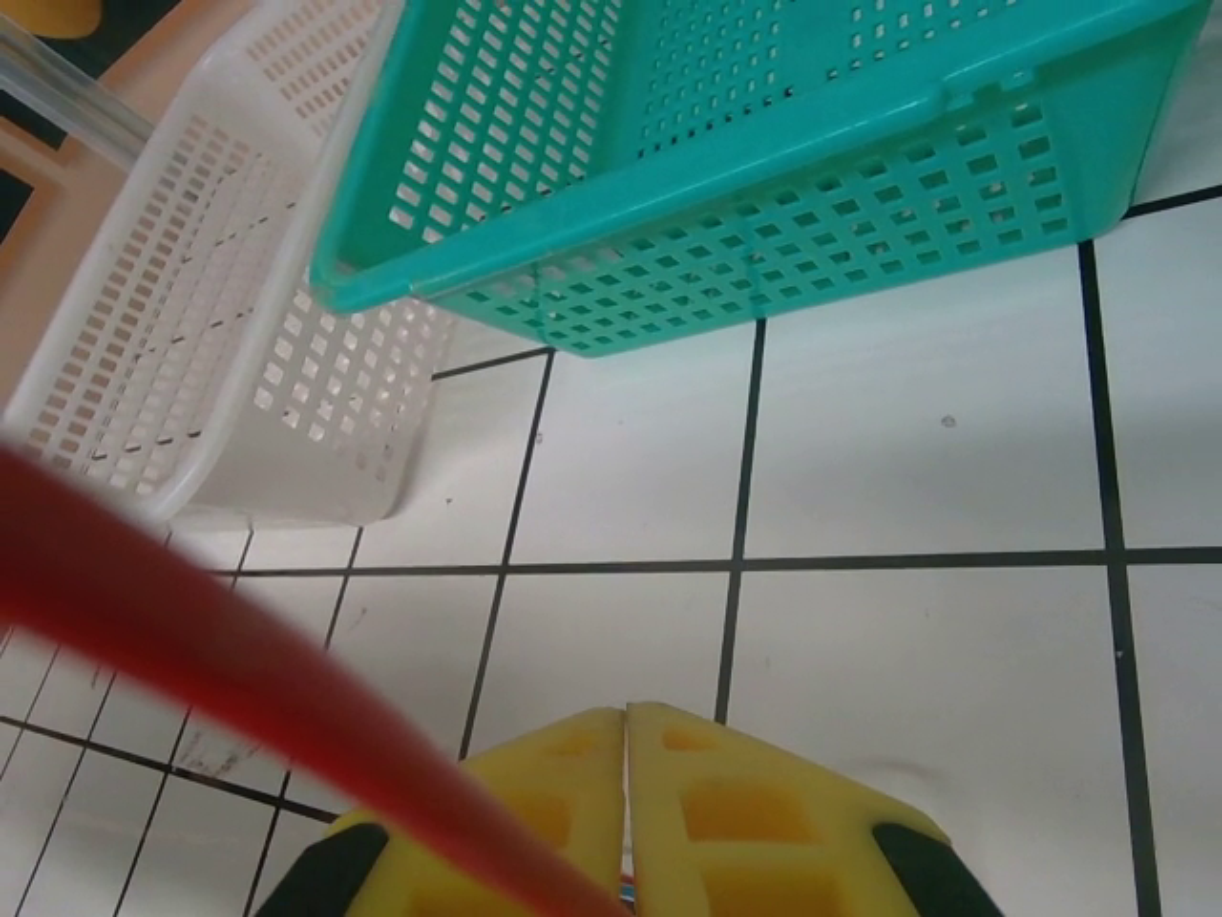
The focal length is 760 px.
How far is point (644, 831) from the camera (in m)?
0.06
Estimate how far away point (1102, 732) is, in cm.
16.5
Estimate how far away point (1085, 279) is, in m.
0.21
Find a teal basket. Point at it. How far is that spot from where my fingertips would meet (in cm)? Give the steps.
Where the fingertips would meet: pixel (627, 744), depth ≈ 9.3 cm
Teal basket: pixel (919, 172), depth ≈ 17.3 cm
Forward = object depth − fingertip depth = 17.3 − 9.3 = 8.0 cm
Right of the fingertips ≈ 6.9 cm
Down from the fingertips ≈ -10.2 cm
Distance = √(forward² + right² + down²) = √(8.0² + 6.9² + (-10.2)²) = 14.7 cm
